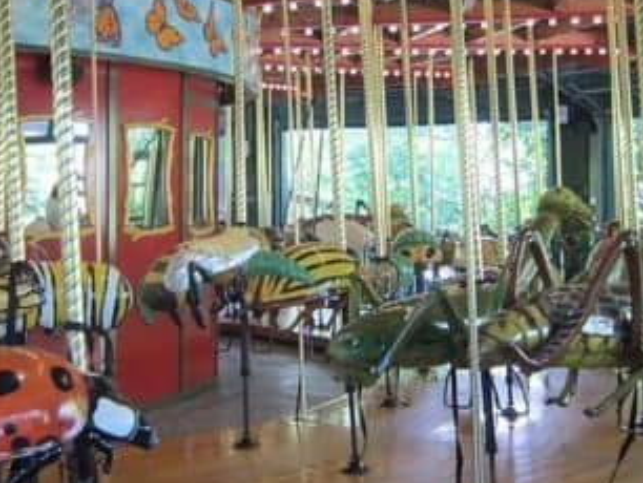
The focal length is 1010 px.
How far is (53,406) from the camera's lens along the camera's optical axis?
83.9 inches

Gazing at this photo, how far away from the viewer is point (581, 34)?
459 inches

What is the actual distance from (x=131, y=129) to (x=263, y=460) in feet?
10.4

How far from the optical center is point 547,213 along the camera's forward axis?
493cm

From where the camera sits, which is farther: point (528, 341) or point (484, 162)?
point (484, 162)

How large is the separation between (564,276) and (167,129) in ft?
11.9

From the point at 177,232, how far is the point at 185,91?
1.11m

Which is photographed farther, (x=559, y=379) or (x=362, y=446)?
(x=559, y=379)

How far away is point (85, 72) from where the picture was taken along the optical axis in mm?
6983

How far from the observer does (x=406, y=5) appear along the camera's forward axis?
30.2 feet

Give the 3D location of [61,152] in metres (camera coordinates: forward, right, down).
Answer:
(2.58, -0.67, -0.23)

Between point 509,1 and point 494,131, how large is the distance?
191 cm

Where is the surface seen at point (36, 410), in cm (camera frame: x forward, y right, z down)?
(210, -59, 35)

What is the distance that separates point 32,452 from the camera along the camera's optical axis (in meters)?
2.12

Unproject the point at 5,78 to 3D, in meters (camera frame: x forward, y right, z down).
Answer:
(2.94, -0.94, -0.48)

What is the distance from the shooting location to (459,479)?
4.30 m

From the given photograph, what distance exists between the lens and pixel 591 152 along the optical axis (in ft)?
55.0

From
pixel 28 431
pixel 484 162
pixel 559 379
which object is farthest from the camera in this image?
pixel 484 162

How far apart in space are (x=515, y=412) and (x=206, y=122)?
3654 mm

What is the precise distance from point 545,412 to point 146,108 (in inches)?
139

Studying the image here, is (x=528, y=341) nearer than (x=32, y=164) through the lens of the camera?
Yes

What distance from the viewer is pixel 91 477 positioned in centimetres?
233

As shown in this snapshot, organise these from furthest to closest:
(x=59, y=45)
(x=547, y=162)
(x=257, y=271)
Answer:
(x=547, y=162) → (x=257, y=271) → (x=59, y=45)
